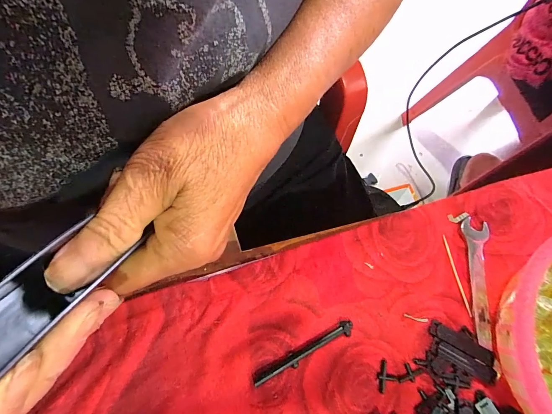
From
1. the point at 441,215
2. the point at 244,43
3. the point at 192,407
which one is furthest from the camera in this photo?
the point at 441,215

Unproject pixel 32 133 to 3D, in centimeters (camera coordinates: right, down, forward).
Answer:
(-10.3, -3.1, 12.6)

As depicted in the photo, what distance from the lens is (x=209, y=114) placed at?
5.70 inches

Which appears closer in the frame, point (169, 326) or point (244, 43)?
point (244, 43)

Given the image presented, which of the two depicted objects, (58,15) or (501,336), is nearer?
(58,15)

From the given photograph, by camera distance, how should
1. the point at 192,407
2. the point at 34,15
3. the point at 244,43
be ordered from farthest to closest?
the point at 192,407, the point at 244,43, the point at 34,15

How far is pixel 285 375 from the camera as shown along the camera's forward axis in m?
0.212

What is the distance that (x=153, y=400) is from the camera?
199 mm

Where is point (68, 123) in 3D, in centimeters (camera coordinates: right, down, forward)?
(-9.0, -3.6, 12.8)

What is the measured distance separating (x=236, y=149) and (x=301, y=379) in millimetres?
166

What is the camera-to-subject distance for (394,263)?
235 mm

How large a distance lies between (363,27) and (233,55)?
0.097 metres

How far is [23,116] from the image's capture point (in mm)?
122

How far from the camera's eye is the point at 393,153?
862 millimetres

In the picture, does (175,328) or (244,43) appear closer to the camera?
(244,43)

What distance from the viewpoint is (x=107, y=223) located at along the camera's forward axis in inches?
5.12

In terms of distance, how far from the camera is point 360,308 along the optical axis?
22.5 cm

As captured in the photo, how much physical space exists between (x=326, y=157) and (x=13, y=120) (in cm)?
28.7

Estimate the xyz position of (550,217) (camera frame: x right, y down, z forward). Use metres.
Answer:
(0.236, 0.009, 0.256)

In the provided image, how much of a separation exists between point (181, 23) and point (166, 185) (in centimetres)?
6.8

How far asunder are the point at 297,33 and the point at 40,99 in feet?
0.431

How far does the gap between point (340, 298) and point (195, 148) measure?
0.154 metres

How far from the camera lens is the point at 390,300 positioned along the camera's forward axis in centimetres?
22.8
